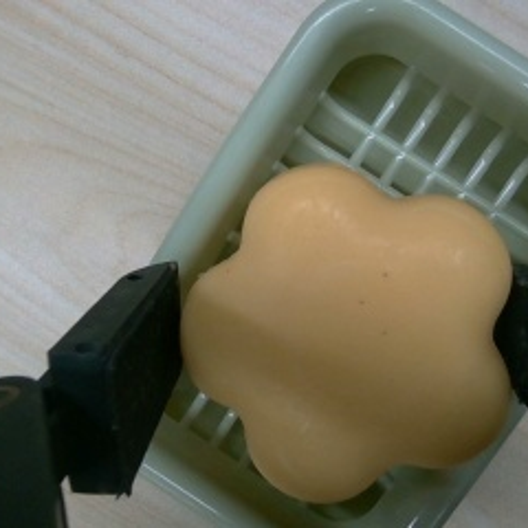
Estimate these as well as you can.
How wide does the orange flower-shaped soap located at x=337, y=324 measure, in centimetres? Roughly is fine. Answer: It measures about 5 cm.
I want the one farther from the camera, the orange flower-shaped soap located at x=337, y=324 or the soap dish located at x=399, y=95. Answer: The soap dish, by depth.
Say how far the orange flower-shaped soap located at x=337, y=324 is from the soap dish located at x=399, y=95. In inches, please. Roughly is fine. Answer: Straight line: 3 in.
